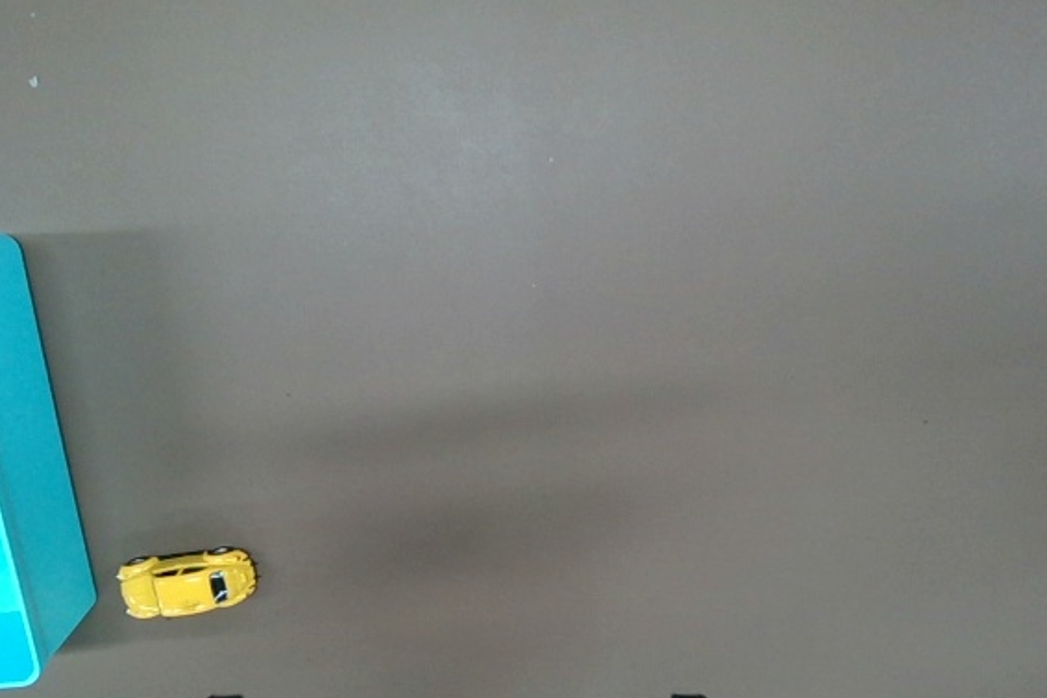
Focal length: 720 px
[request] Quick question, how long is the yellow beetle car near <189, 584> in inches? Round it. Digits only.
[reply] 4
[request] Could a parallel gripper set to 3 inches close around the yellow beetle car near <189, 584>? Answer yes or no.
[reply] Yes.
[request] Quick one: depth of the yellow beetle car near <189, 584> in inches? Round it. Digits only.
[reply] 20
